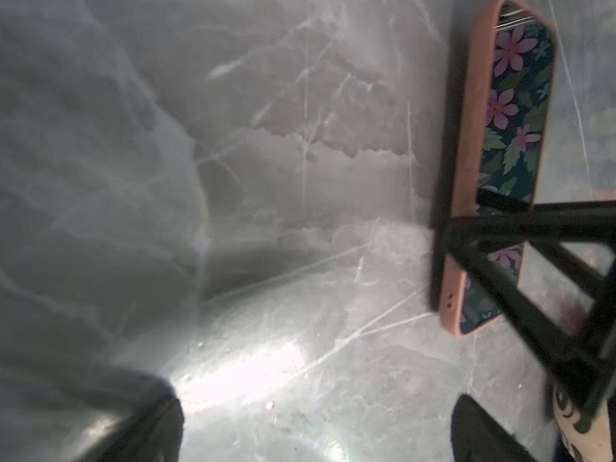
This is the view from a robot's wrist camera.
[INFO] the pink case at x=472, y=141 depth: 0.152 m.
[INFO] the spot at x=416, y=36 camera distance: 0.137 m.
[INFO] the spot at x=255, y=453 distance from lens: 0.121 m.
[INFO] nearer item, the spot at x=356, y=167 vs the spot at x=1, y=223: The spot at x=1, y=223.
